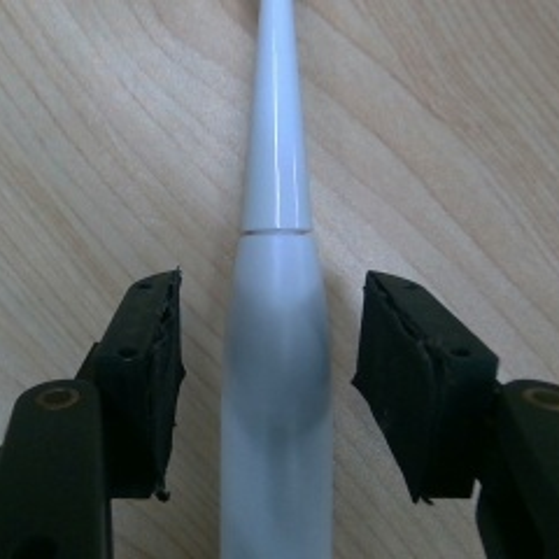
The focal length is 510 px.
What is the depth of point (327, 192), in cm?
12.3
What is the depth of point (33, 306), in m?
0.123
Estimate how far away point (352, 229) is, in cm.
12.4
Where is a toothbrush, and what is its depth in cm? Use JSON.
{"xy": [276, 418], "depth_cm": 9.0}
